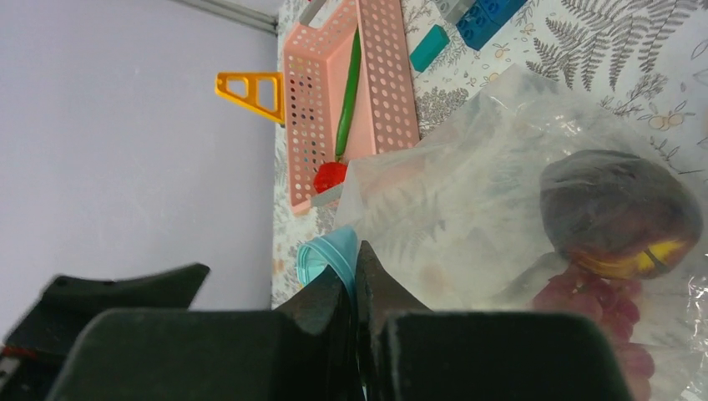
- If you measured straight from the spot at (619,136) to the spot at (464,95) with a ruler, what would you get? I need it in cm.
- I'd say 16.8 centimetres.
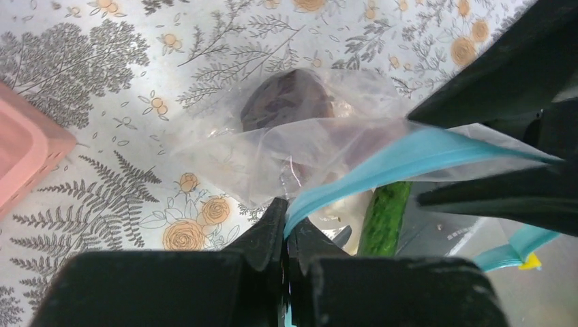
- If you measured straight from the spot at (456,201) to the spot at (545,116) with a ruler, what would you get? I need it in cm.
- I'd say 29.3 centimetres.
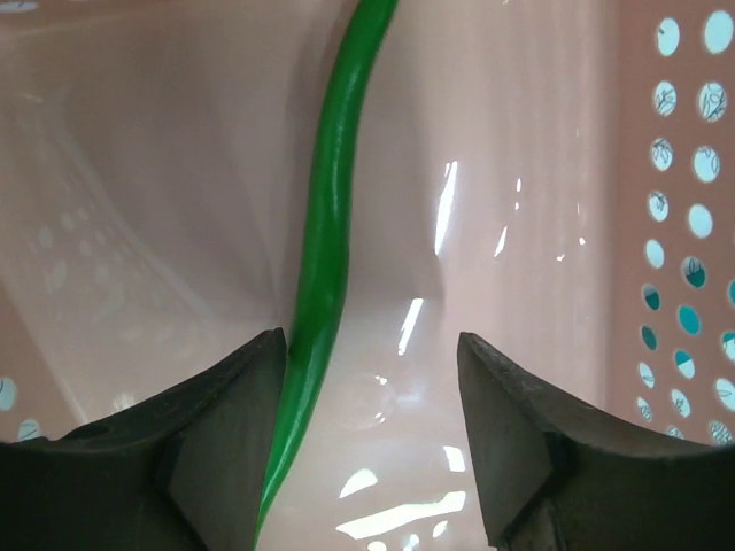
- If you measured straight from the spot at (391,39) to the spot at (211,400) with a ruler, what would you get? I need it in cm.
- I'd say 10.4 centimetres.
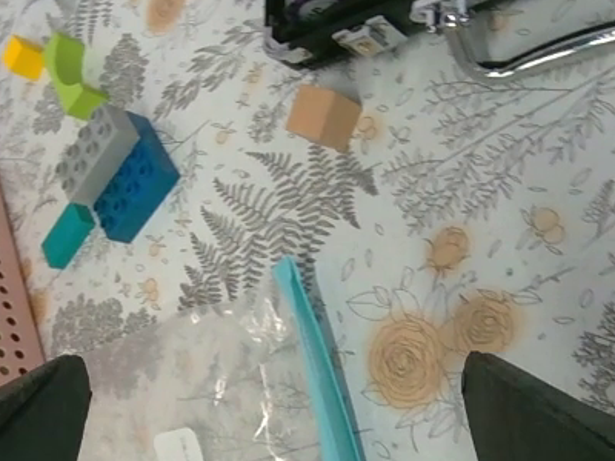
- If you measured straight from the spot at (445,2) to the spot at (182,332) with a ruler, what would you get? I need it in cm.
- I'd say 24.0 centimetres.
